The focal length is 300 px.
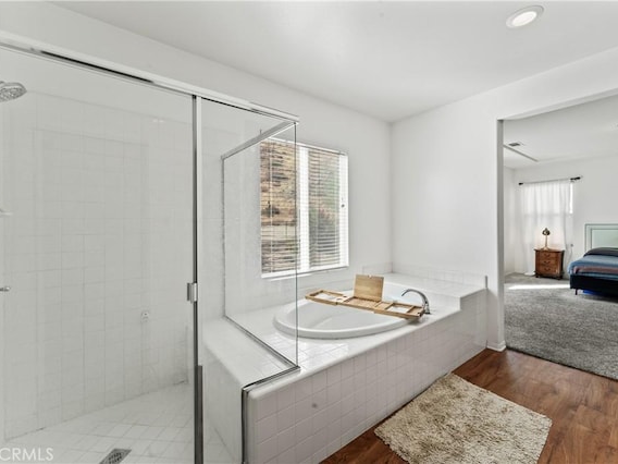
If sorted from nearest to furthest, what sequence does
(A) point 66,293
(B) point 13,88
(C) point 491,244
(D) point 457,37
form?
(B) point 13,88 < (A) point 66,293 < (D) point 457,37 < (C) point 491,244

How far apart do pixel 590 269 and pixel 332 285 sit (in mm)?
4285

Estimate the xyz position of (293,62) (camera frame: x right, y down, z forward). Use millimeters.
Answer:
(-116, -1310, 2330)

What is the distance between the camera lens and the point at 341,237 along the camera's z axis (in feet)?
10.6

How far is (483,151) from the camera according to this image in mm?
2810

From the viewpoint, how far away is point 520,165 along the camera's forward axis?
253 inches

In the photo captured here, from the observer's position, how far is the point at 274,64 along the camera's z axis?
236 centimetres

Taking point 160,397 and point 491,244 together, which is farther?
point 491,244

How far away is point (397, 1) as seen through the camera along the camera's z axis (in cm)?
166

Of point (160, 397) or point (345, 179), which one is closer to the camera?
point (160, 397)

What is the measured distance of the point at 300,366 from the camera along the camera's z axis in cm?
162

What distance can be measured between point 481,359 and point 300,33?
2.96m

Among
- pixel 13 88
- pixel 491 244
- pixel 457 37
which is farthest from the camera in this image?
pixel 491 244

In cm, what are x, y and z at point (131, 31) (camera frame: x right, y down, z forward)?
(-115, -130, 200)

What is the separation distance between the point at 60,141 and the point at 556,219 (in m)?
7.99

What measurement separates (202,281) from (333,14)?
1.71m

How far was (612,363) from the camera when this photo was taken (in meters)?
2.39

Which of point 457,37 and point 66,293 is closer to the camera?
point 66,293

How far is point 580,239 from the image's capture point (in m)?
5.89

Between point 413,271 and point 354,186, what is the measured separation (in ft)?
4.02

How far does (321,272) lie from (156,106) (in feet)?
6.52

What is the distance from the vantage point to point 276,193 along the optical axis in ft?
6.28

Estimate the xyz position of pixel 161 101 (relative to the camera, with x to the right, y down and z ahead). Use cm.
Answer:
(-76, -68, 160)
